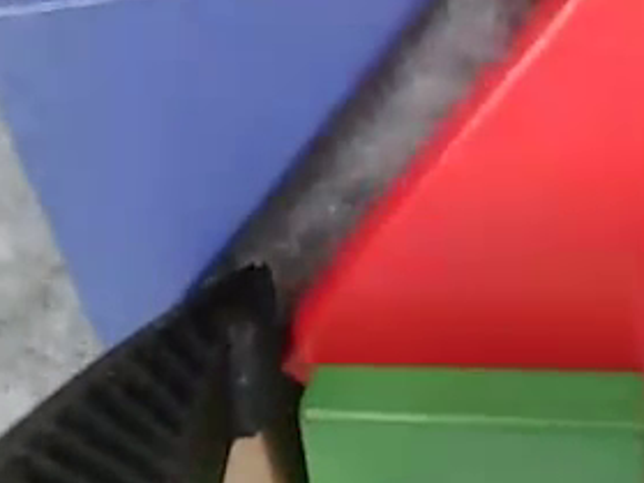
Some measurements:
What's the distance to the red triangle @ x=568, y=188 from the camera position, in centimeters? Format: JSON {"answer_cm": 10.2}
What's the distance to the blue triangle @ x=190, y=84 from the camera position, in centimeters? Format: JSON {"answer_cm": 10.1}
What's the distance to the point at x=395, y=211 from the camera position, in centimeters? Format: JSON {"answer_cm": 10.8}
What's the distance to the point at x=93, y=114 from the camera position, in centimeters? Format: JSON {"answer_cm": 10.4}
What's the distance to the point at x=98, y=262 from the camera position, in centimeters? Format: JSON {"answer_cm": 11.7}
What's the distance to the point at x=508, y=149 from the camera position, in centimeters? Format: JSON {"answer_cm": 10.0}
